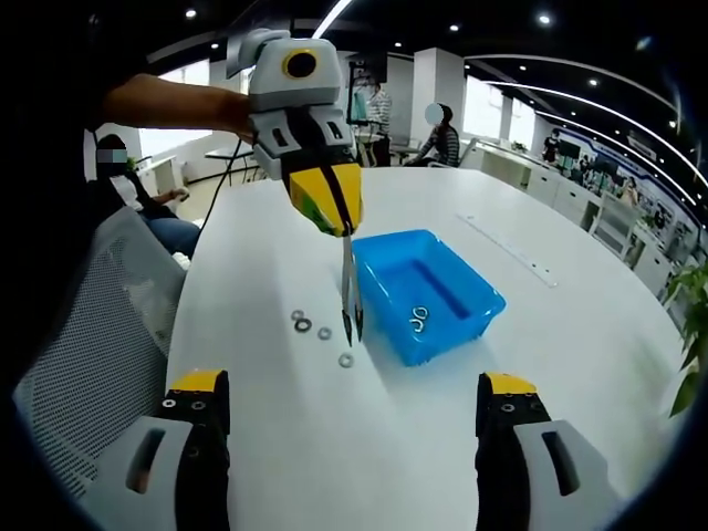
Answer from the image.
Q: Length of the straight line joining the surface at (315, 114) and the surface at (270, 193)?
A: 49.5 cm
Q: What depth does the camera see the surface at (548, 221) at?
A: 56.3 cm
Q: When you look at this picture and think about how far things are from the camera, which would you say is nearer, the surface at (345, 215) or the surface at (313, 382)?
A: the surface at (345, 215)
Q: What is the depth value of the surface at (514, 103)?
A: 372.6 cm
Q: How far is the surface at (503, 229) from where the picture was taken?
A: 47.3 cm
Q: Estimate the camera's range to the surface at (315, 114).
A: 16.6 cm
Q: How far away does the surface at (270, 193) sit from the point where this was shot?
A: 60.7 cm
